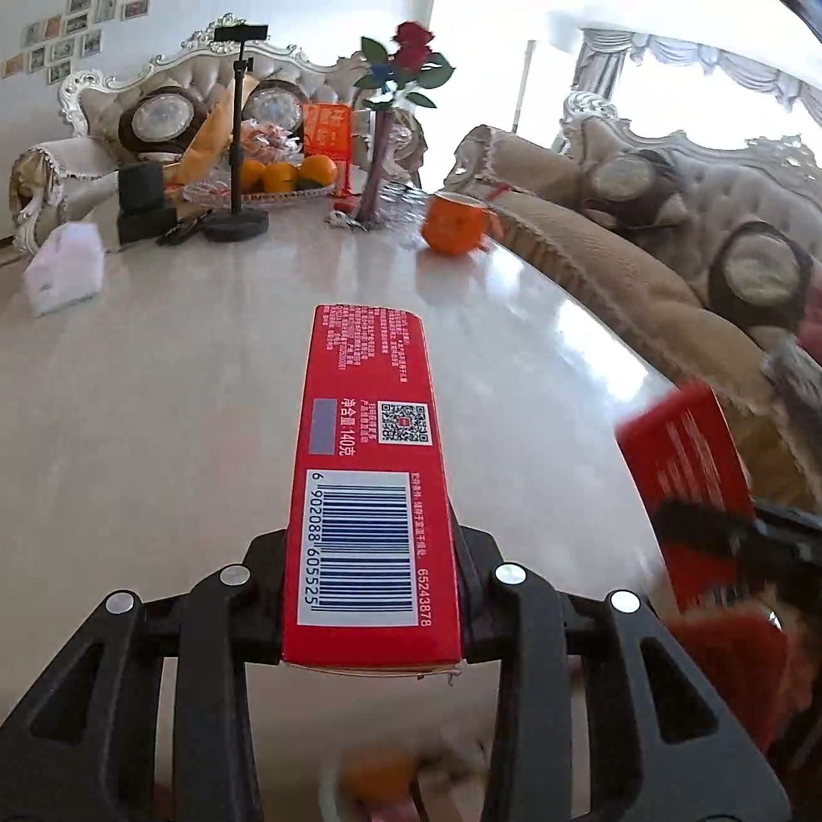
**Before I pick it up, is the long red box near (372, 481) wider than 2cm? Yes or no?**
yes

**Which is at less depth: the white tissue box near (66, 269) or the black phone stand near (236, 146)?**
white tissue box

**I want to know how far the orange mug near (454, 222) is from the long red box near (372, 481). I need it in centimeters. Number only.**
49.3

**Can you tell me whether the long red box near (372, 481) or the orange mug near (454, 222) is closer to the camera?**
long red box

